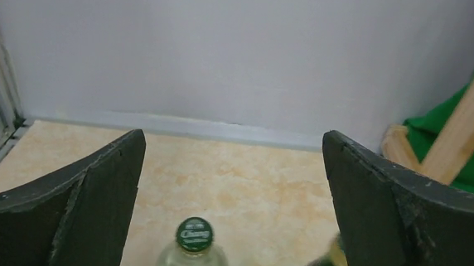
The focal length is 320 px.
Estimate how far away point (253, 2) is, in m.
0.452
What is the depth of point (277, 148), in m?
0.549
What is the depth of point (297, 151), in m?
0.549
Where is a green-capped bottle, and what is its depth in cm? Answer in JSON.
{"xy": [191, 265], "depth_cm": 23.0}
